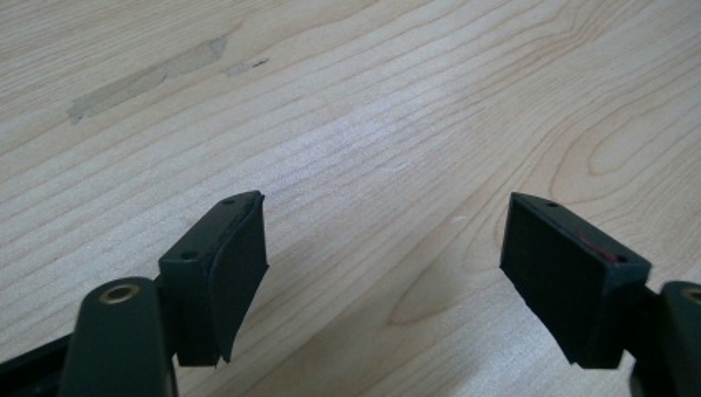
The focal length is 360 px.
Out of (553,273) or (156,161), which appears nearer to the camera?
(553,273)

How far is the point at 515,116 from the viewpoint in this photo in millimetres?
145

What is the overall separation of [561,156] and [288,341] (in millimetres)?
123

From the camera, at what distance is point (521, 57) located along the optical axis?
15.5 centimetres

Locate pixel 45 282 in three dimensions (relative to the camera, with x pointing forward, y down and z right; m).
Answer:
(0.110, 0.026, -0.095)

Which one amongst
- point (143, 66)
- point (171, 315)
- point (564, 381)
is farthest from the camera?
point (143, 66)

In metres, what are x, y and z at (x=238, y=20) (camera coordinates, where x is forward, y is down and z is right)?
(0.148, -0.074, -0.046)

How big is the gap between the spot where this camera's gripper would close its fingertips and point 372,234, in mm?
12

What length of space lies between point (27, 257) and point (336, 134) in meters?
0.108

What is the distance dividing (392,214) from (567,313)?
63mm

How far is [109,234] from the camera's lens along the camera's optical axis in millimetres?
116

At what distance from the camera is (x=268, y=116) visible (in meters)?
0.135

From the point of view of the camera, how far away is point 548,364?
115mm

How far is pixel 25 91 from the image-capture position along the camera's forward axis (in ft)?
0.425

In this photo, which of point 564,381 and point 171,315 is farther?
point 564,381

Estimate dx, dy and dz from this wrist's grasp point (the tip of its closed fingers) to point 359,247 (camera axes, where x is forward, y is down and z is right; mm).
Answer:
(9, 9, -7)

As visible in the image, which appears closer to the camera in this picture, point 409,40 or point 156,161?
point 156,161

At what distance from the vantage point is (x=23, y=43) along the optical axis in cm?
13.6

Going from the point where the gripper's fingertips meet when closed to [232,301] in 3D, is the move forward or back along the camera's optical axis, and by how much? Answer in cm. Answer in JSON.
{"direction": "back", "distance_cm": 3.9}

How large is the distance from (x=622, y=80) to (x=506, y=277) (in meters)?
0.108

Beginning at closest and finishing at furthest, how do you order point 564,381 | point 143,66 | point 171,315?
point 171,315 < point 564,381 < point 143,66

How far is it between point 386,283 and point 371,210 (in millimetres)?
25

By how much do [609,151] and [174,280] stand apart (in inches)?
6.35

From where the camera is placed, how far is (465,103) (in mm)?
145

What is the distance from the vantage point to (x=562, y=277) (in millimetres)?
77

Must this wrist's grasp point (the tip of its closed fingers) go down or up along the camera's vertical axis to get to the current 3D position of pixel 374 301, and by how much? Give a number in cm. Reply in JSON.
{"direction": "down", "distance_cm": 2.6}

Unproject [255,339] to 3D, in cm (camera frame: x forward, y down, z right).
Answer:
(11.0, 4.3, -2.9)
